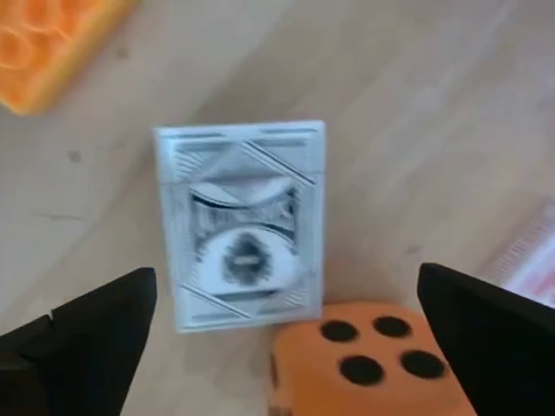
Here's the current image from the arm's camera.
nearer of the spot at pixel (392, 75) and the spot at pixel (124, 310)	the spot at pixel (124, 310)
estimated 3D distance, the spot at pixel (124, 310) to the grey card deck @ (241, 223)	0.073 m
the grey card deck @ (241, 223) depth value	0.151 m
the spot at pixel (283, 162) camera depth	0.147 m
nearer the camera, the spot at pixel (1, 52) or the spot at pixel (537, 34)	the spot at pixel (1, 52)
